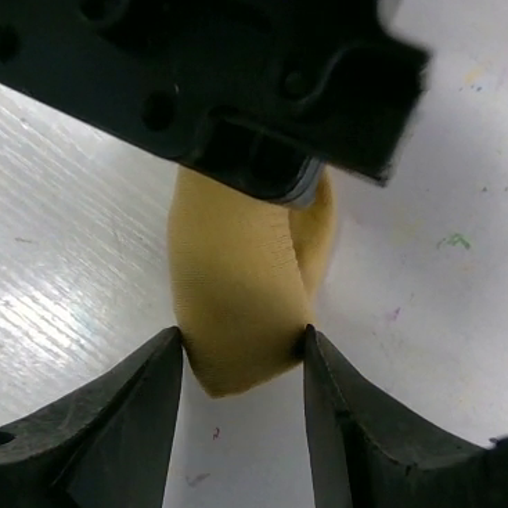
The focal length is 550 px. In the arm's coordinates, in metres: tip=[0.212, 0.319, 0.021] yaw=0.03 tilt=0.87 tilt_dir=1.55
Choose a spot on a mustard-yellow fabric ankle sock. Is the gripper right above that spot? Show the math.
Mustard-yellow fabric ankle sock: pixel (247, 258)
Spot straight below the gripper: (240, 344)
Error right in the image ≈ 0.001 m
Error up in the image ≈ 0.023 m
Image right, in the arm's axes = (cos(yaw), sin(yaw)) = (cos(0.03), sin(0.03)) = (1.000, 0.030)
Image up, in the arm's axes = (-sin(yaw), cos(yaw)) = (-0.030, 1.000)
Move = error right · image right + error up · image up = 0.001 · (1.000, 0.030) + 0.023 · (-0.030, 1.000) = (0.000, 0.023) m
Target = tip + move = (0.212, 0.319) + (0.000, 0.023) = (0.212, 0.342) m
Distance to move = √(0.000² + 0.023²) = 0.023 m
Lined up (within 0.02 m)? 0.023 ≥ 0.02, so no
